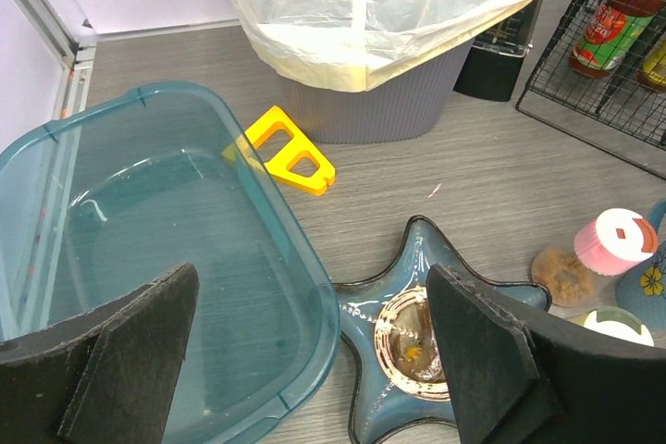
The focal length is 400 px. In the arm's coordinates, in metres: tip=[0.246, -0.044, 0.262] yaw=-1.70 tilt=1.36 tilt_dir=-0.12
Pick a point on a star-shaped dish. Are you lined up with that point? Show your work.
Star-shaped dish: pixel (400, 395)
Going straight down, the gripper lands at: (326, 355)
Offset right in the picture ≈ 0.063 m
Offset up in the picture ≈ -0.023 m
Picture right, in the arm's axes = (cos(yaw), sin(yaw)) = (cos(-1.70), sin(-1.70)) = (-0.129, -0.992)
Picture up, in the arm's axes = (-sin(yaw), cos(yaw)) = (0.992, -0.129)
Move = offset right × picture right + offset up × picture up = 0.063 × (-0.129, -0.992) + (-0.023) × (0.992, -0.129) = (-0.031, -0.060) m
New position = tip + move = (0.246, -0.044) + (-0.031, -0.060) = (0.215, -0.104) m
Length of the move = √((-0.031)² + (-0.060)²) = 0.068 m
Lined up (within 0.02 m)? 0.068 ≥ 0.02, so no
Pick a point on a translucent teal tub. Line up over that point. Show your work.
Translucent teal tub: pixel (117, 199)
Going straight down, the gripper lands at: (326, 355)
Offset right in the picture ≈ -0.247 m
Offset up in the picture ≈ 0.191 m
Picture right, in the arm's axes = (cos(yaw), sin(yaw)) = (cos(-1.70), sin(-1.70)) = (-0.129, -0.992)
Picture up, in the arm's axes = (-sin(yaw), cos(yaw)) = (0.992, -0.129)
Move = offset right × picture right + offset up × picture up = -0.247 × (-0.129, -0.992) + 0.191 × (0.992, -0.129) = (0.221, 0.220) m
New position = tip + move = (0.246, -0.044) + (0.221, 0.220) = (0.467, 0.176) m
Length of the move = √(0.221² + 0.220²) = 0.312 m
Lined up already (within 0.02 m)? 0.312 ≥ 0.02, so no
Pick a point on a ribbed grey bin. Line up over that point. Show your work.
Ribbed grey bin: pixel (392, 113)
Going straight down, the gripper lands at: (326, 355)
Offset right in the picture ≈ 0.074 m
Offset up in the picture ≈ 0.262 m
Picture right, in the arm's axes = (cos(yaw), sin(yaw)) = (cos(-1.70), sin(-1.70)) = (-0.129, -0.992)
Picture up, in the arm's axes = (-sin(yaw), cos(yaw)) = (0.992, -0.129)
Move = offset right × picture right + offset up × picture up = 0.074 × (-0.129, -0.992) + 0.262 × (0.992, -0.129) = (0.250, -0.107) m
New position = tip + move = (0.246, -0.044) + (0.250, -0.107) = (0.496, -0.151) m
Length of the move = √(0.250² + (-0.107)²) = 0.272 m
Lined up already (within 0.02 m)? 0.272 ≥ 0.02, so no
